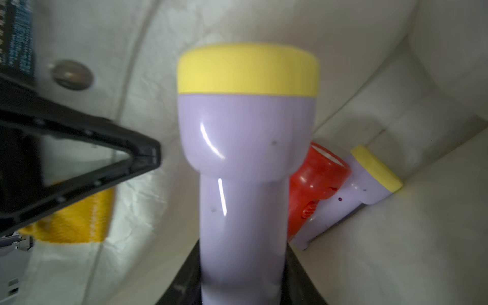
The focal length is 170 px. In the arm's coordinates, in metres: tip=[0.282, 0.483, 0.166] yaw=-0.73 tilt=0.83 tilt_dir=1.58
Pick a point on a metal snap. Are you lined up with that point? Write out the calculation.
Metal snap: at (71, 74)
Spot straight below the gripper: (242, 249)
Error right in the image ≈ -0.035 m
Error up in the image ≈ 0.076 m
Image right, in the arm's axes = (cos(yaw), sin(yaw)) = (cos(-0.73), sin(-0.73)) = (0.745, -0.667)
Image up, in the arm's axes = (-sin(yaw), cos(yaw)) = (0.667, 0.745)
Move = error right × image right + error up × image up = -0.035 × (0.745, -0.667) + 0.076 × (0.667, 0.745) = (0.025, 0.080) m
Target = tip + move = (0.282, 0.483) + (0.025, 0.080) = (0.307, 0.563) m
Distance to move = √(0.025² + 0.080²) = 0.084 m
Lined up (within 0.02 m)? 0.084 ≥ 0.02, so no
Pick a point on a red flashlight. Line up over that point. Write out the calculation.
Red flashlight: at (317, 179)
Spot straight below the gripper: (242, 249)
Error right in the image ≈ 0.024 m
Error up in the image ≈ 0.035 m
Image right, in the arm's axes = (cos(yaw), sin(yaw)) = (cos(-0.73), sin(-0.73)) = (0.745, -0.667)
Image up, in the arm's axes = (-sin(yaw), cos(yaw)) = (0.667, 0.745)
Move = error right × image right + error up × image up = 0.024 × (0.745, -0.667) + 0.035 × (0.667, 0.745) = (0.041, 0.010) m
Target = tip + move = (0.282, 0.483) + (0.041, 0.010) = (0.323, 0.493) m
Distance to move = √(0.041² + 0.010²) = 0.042 m
Lined up to begin with (within 0.02 m)? 0.042 ≥ 0.02, so no
